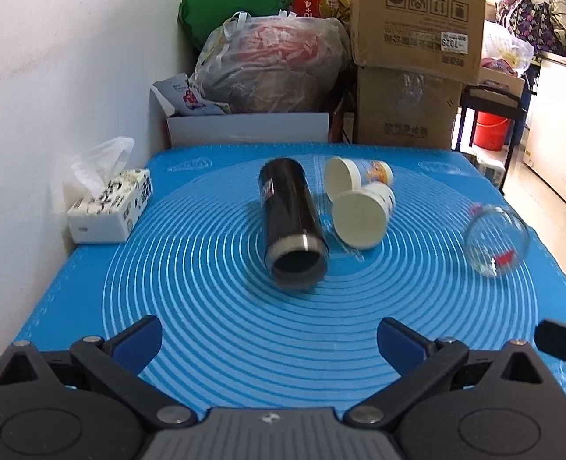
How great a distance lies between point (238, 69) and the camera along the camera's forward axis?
0.68 metres

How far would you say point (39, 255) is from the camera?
1.115 ft

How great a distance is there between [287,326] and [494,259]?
0.26 meters

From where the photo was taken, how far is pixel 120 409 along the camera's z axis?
0.182 feet

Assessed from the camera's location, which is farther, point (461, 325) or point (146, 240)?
point (146, 240)

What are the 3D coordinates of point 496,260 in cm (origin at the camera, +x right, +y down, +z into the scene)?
(26.1, 3.5, 33.7)

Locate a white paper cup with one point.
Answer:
(362,216)

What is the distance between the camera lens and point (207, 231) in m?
0.43

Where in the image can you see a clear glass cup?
(496, 240)

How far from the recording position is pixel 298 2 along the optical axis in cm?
89.2

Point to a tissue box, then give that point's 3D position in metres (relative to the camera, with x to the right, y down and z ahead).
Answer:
(111, 210), at (-0.222, -0.027, 0.382)

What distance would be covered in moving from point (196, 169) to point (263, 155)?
0.439 ft

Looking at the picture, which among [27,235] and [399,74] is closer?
[27,235]

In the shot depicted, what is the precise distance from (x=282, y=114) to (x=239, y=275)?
0.42m

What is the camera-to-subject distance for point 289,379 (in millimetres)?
251

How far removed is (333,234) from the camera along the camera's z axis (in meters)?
0.41

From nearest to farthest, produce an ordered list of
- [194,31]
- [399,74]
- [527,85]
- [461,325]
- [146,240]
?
[461,325] < [146,240] < [399,74] < [194,31] < [527,85]

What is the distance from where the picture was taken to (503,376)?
0.223ft

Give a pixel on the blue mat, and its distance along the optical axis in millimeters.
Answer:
(227, 315), 310 millimeters

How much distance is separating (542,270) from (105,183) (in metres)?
0.62

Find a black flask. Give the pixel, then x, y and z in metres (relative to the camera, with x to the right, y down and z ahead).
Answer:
(292, 227), at (0.010, -0.002, 0.323)

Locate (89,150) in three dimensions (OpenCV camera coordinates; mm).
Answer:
(-276, -116, 402)
